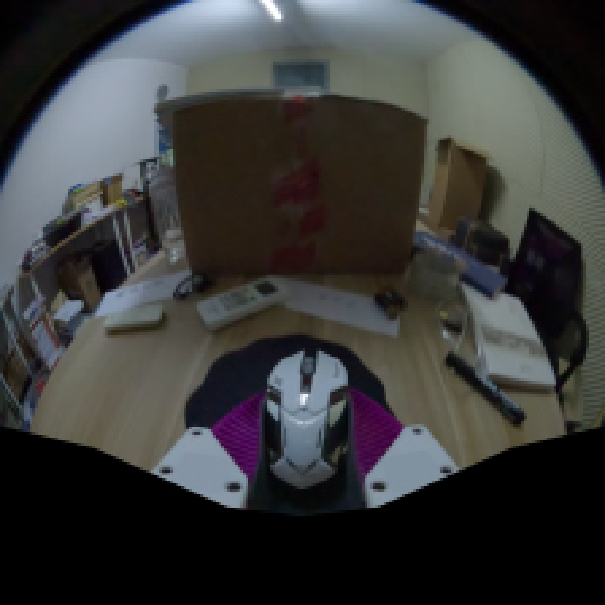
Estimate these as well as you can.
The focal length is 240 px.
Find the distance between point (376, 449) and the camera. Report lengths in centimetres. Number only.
8.0
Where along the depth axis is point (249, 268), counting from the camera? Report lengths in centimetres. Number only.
41.0
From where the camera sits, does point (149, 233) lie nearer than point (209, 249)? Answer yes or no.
No.
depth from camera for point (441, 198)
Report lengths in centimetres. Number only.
162.0
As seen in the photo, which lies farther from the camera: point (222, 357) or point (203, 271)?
point (203, 271)
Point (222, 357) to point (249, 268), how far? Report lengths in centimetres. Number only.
19.5
